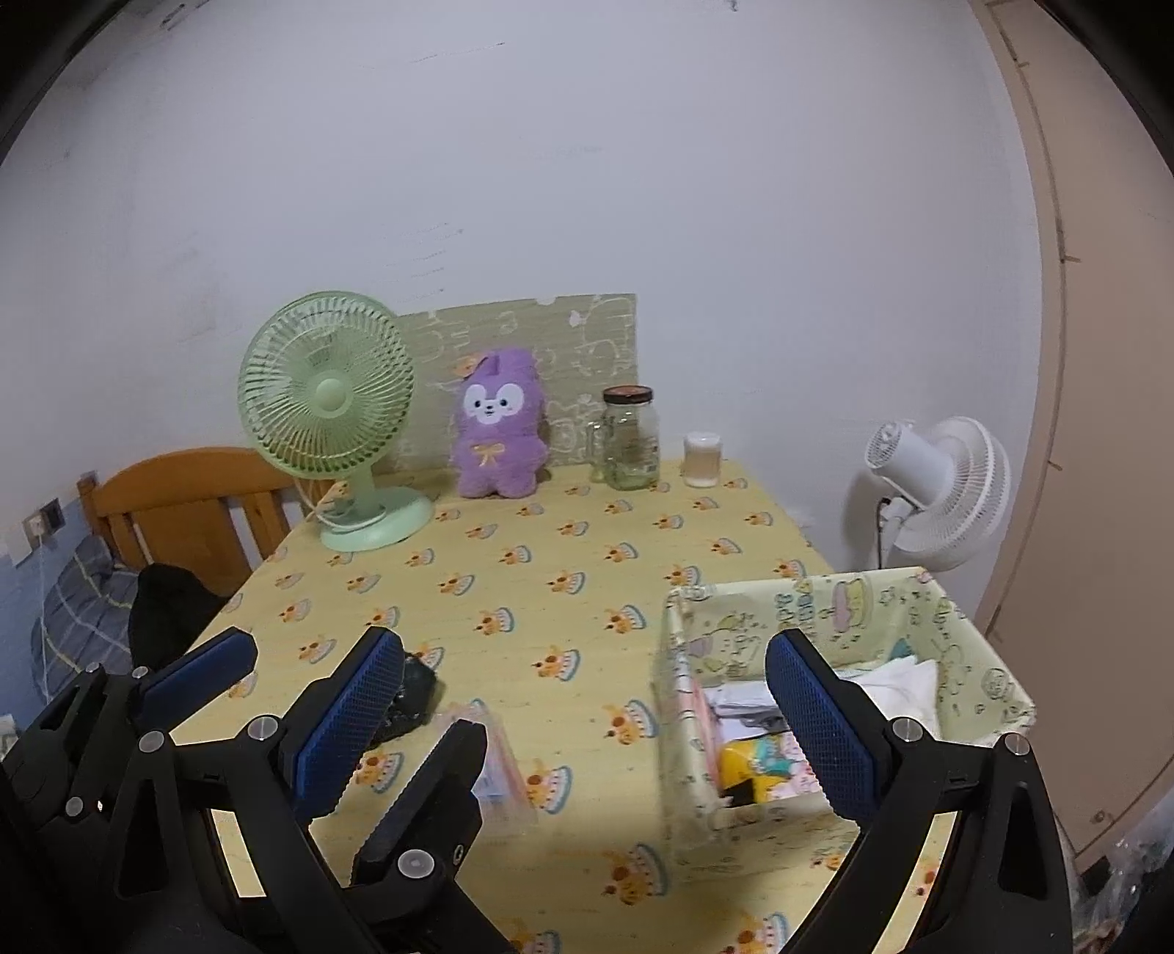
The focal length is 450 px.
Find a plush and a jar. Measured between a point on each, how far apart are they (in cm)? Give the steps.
Plush: pixel (501, 425), depth ~ 61.8 cm
Jar: pixel (629, 439), depth ~ 62.1 cm
Gap in the image plane ~ 18.0 cm
Depth gap = 62.1 - 61.8 = 0.3 cm
Straight-line distance = sqrt(gap in the image plane**2 + depth gap**2) = sqrt(18.0**2 + 0.3**2) = 18.0 cm
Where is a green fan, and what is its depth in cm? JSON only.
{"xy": [331, 412], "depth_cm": 41.9}
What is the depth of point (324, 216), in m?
0.55
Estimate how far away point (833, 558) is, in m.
0.86
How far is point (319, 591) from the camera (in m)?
0.45
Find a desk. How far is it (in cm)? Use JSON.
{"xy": [558, 566], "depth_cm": 48.0}
